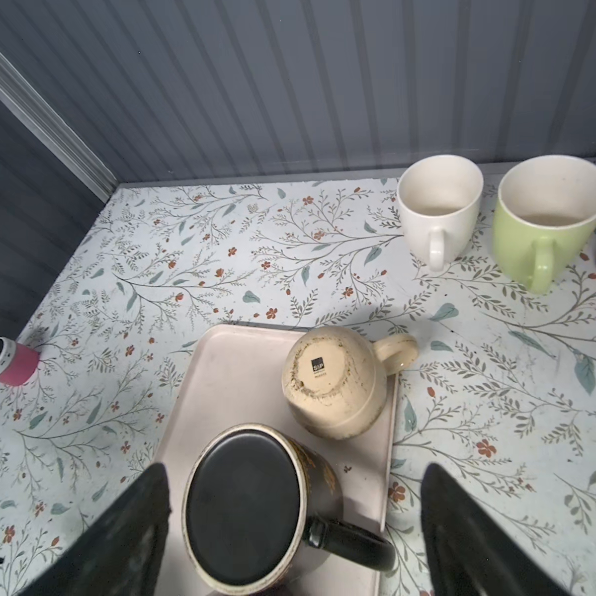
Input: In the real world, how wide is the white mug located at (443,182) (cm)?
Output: approximately 8 centimeters
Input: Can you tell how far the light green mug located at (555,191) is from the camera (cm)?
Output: approximately 33 centimeters
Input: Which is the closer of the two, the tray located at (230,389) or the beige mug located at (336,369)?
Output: the beige mug
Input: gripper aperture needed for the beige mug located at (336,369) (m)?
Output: approximately 0.10 meters
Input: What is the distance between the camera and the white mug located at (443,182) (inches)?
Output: approximately 15 inches
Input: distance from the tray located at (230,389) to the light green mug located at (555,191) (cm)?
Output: approximately 40 centimeters
